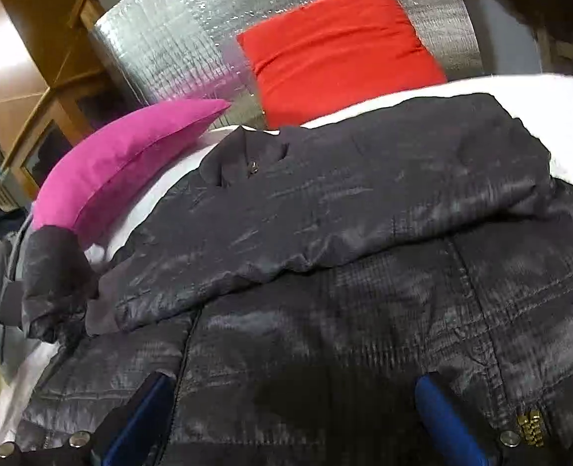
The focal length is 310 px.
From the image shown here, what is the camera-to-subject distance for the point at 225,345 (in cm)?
13.8

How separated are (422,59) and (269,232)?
57.8 centimetres

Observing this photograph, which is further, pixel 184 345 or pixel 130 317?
pixel 130 317

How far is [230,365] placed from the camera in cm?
12.7

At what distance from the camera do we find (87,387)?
6.45 inches

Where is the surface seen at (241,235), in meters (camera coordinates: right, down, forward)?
(-0.030, 0.002, 0.202)

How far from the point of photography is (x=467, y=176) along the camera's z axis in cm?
13.0

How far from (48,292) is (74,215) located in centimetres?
15.5

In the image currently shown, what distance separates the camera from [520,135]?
0.414 ft

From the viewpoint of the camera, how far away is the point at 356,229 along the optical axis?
148 mm

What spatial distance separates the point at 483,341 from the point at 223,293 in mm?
136

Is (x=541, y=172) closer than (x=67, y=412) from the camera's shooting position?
Yes

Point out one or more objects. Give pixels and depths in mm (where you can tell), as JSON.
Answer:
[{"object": "magenta pillow", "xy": [122, 160], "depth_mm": 389}, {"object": "red pillow", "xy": [335, 51], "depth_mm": 573}, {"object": "brass zipper", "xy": [529, 427]}, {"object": "dark quilted jacket", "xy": [361, 284], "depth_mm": 137}]

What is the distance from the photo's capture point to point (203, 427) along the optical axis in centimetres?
10.3

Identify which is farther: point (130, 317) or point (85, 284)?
point (85, 284)

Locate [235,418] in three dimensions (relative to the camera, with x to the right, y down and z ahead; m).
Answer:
(-0.021, 0.072, 0.103)

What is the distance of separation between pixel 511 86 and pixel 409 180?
32.3cm

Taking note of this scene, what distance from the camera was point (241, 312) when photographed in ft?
0.492
